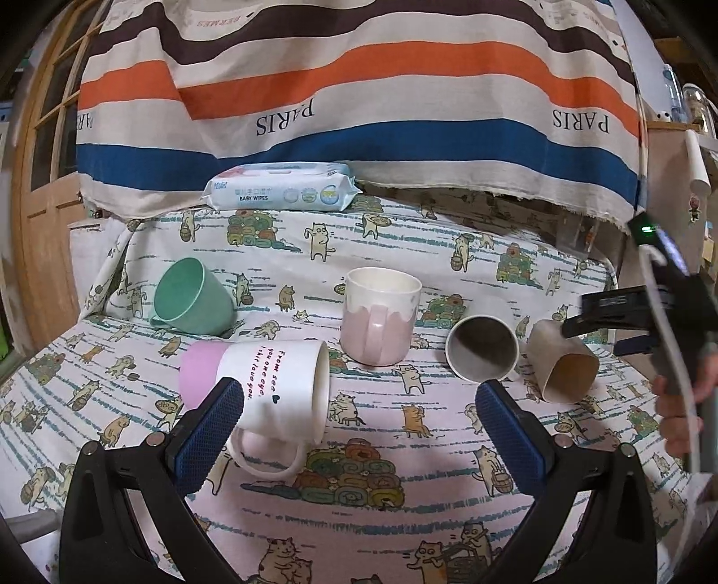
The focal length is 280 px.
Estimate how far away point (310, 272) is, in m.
0.372
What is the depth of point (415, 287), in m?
0.306
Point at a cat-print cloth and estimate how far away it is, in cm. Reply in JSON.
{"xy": [426, 503], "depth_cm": 14.8}
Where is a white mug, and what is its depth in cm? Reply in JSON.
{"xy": [278, 387], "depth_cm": 16.1}
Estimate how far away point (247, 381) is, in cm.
16.3
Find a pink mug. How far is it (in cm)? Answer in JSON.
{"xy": [379, 315], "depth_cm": 26.6}
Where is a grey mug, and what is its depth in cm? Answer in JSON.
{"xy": [483, 348], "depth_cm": 34.0}
